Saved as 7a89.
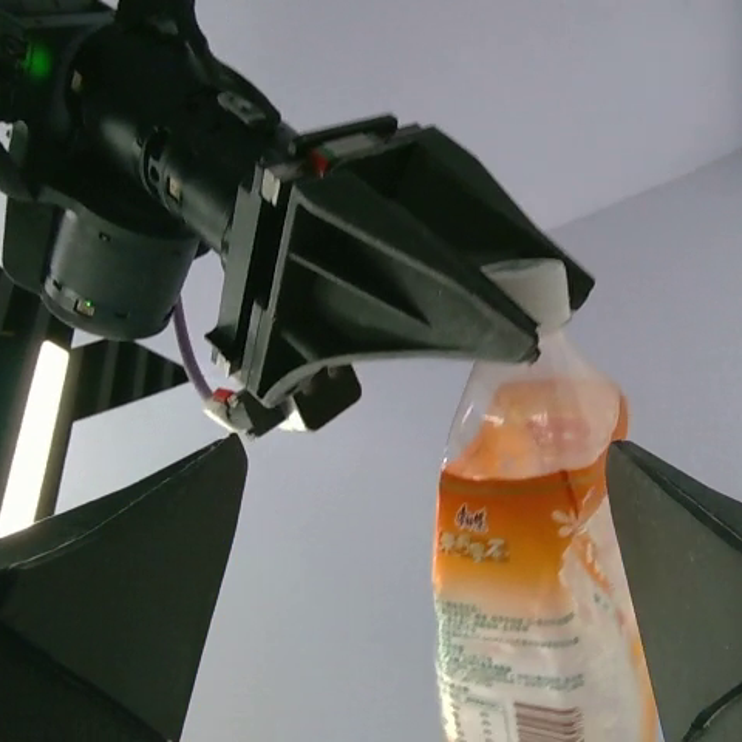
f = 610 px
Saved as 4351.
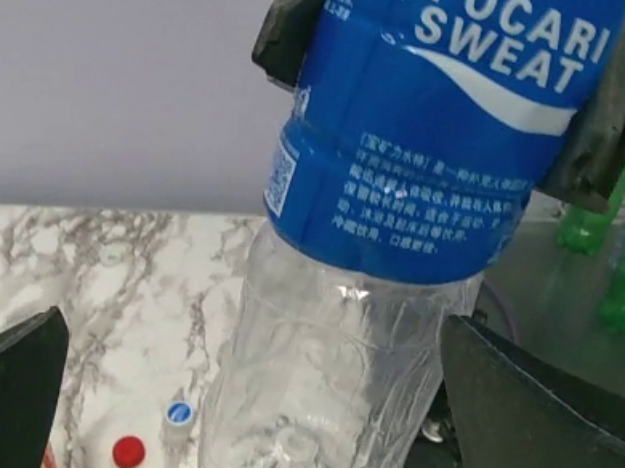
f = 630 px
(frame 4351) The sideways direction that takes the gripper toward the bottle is right.
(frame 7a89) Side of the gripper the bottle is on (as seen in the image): right
